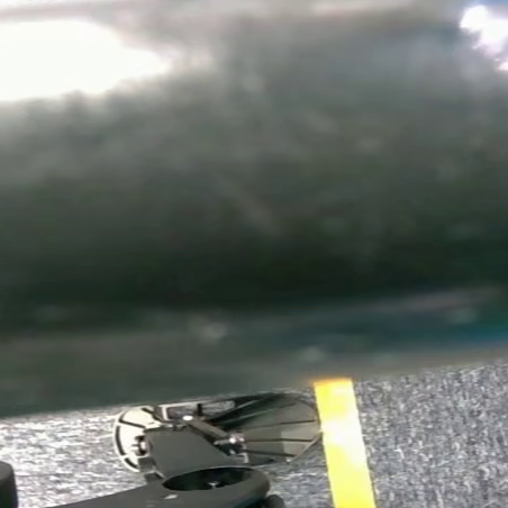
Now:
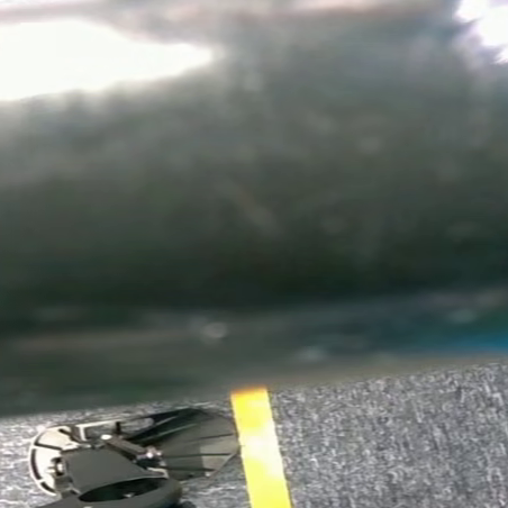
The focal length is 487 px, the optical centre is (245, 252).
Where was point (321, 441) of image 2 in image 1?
[408, 431]
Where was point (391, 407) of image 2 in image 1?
[485, 400]
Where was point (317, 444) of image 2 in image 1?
[403, 435]
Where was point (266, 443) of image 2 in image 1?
[349, 431]
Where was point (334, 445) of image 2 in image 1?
[421, 437]
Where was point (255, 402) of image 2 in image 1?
[339, 389]
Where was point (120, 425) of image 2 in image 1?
[202, 406]
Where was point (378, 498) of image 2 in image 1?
[467, 494]
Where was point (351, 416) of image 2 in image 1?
[440, 407]
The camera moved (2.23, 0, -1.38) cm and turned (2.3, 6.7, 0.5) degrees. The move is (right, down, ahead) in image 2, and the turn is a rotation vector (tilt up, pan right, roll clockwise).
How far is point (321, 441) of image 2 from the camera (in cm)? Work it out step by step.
Match in image 1: (408, 431)
Lens distortion: small
Corrected for the turn = (408, 431) rotated by (-2.3, -6.7, -0.5) degrees = (350, 446)
Parallax in x = 350 - 321 = 29 px
Pixels from centre = 350 - 245 = 105 px
Depth = (focal length · move right - pixels from centre · move ahead) / parallax = (487 · 2.23 - 105 · (-1.38)) / 29 = (1086.01 - (-144.9)) / 29 = 1230.91 / 29 = 42.4 cm
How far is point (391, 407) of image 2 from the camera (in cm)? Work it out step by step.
Match in image 1: (485, 400)
Lens distortion: small
Corrected for the turn = (485, 400) rotated by (-2.3, -6.7, -0.5) degrees = (422, 412)
Parallax in x = 422 - 391 = 31 px
Pixels from centre = 422 - 245 = 177 px
Depth = (focal length · move right - pixels from centre · move ahead) / parallax = (487 · 2.23 - 177 · (-1.38)) / 31 = (1086.01 - (-244.26)) / 31 = 1330.27 / 31 = 42.9 cm
